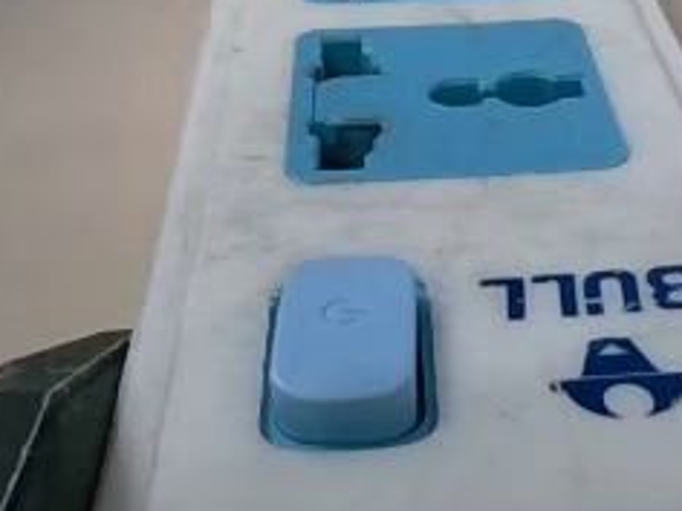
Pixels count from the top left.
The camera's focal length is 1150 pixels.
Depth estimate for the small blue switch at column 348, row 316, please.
8.1 centimeters
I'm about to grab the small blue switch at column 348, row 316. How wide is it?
1.0 centimeters
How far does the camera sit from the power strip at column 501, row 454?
7.5 centimeters
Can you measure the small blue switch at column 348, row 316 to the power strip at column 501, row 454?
1.5 centimeters
